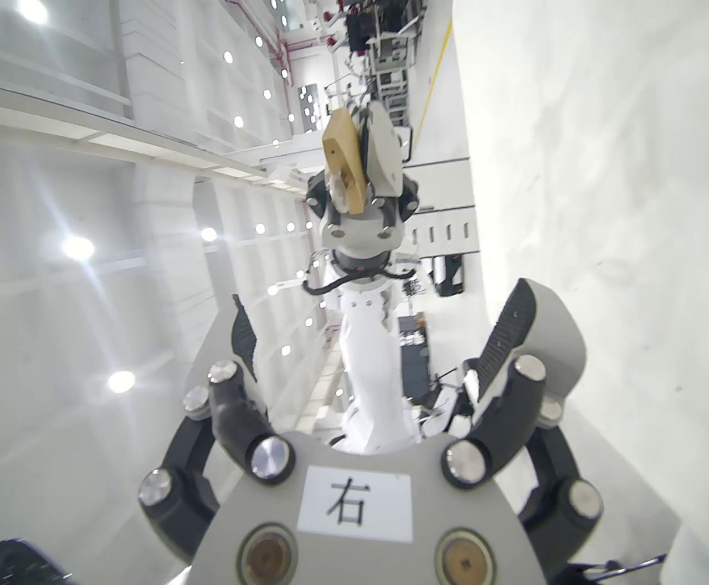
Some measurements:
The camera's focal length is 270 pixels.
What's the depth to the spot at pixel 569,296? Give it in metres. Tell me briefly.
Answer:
Relative to the camera, the spot at pixel 569,296 sits at a depth of 0.26 m.
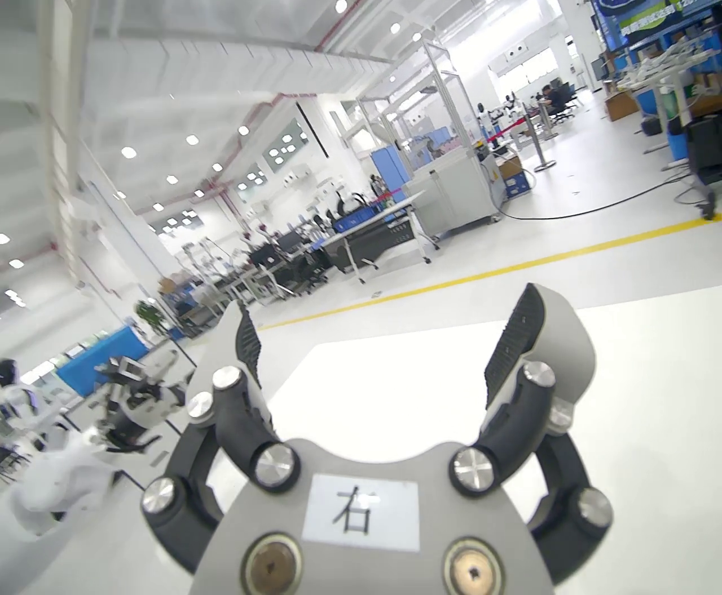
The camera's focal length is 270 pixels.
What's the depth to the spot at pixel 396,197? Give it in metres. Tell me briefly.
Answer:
Relative to the camera, the spot at pixel 396,197 sits at a depth of 3.65 m.
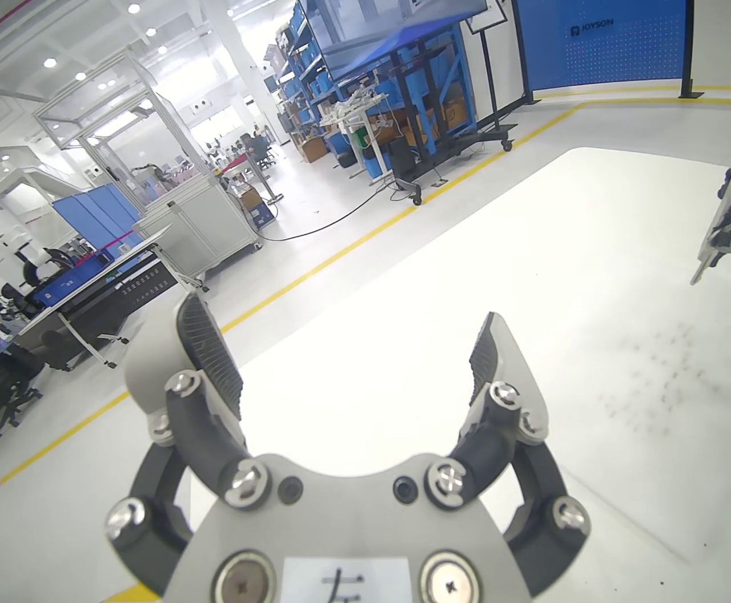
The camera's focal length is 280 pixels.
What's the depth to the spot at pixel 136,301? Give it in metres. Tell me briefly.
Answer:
Relative to the camera, the spot at pixel 136,301 sits at a depth of 2.54 m.
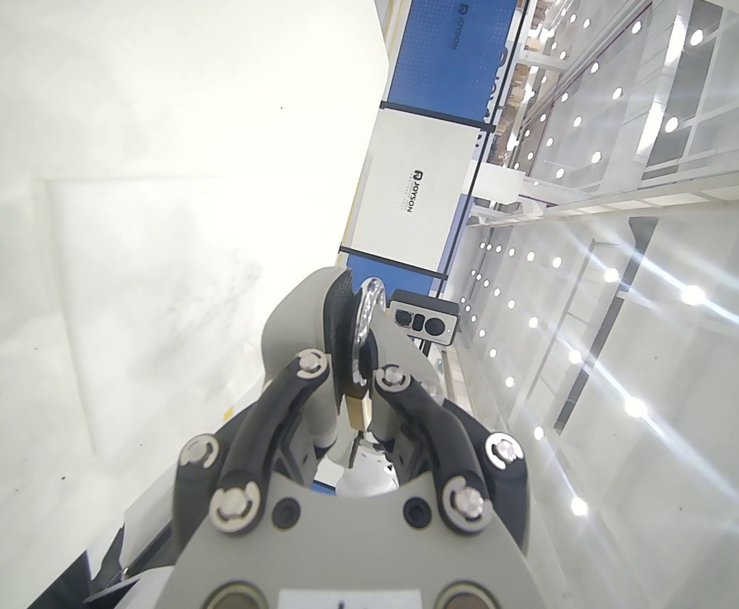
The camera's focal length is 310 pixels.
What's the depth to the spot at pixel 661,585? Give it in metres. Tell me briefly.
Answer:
Relative to the camera, the spot at pixel 661,585 sits at a depth of 4.66 m.
